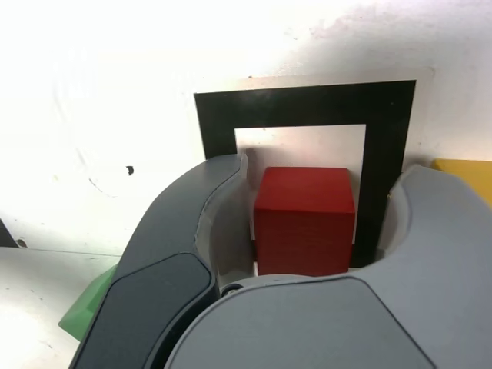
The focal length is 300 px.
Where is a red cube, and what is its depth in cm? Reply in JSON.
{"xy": [304, 211], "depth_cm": 11.8}
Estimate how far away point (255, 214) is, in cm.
12.3
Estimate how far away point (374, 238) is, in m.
0.165
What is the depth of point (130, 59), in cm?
14.3
